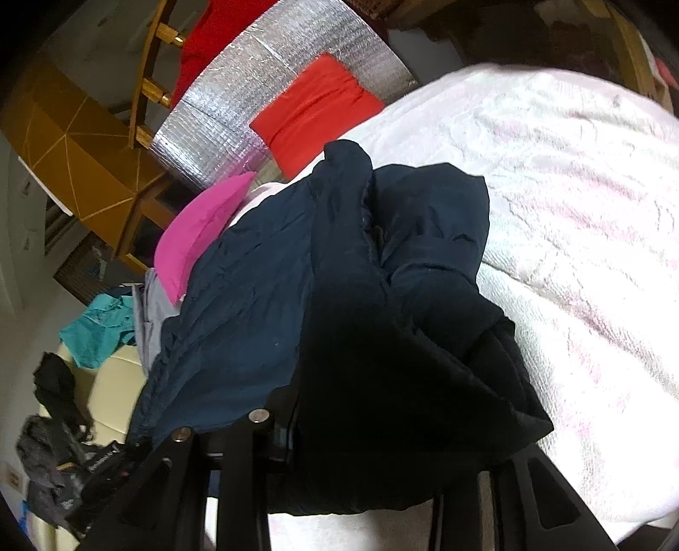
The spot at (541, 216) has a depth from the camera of 12 centimeters.
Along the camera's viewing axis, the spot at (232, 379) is 17 centimeters out.
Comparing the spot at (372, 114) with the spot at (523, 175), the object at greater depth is the spot at (372, 114).
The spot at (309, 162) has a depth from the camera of 71 centimeters.
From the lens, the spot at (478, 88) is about 28 centimeters away.
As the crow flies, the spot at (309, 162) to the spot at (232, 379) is 67 centimeters.
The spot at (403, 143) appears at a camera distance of 32 centimeters.
